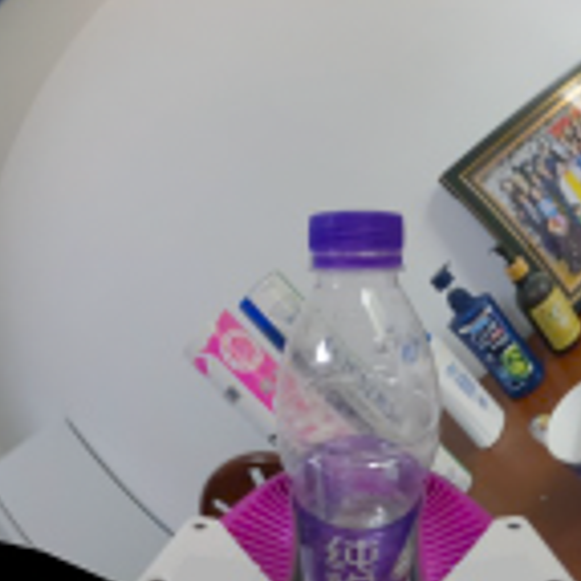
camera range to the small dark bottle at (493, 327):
43cm
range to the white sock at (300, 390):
not in frame
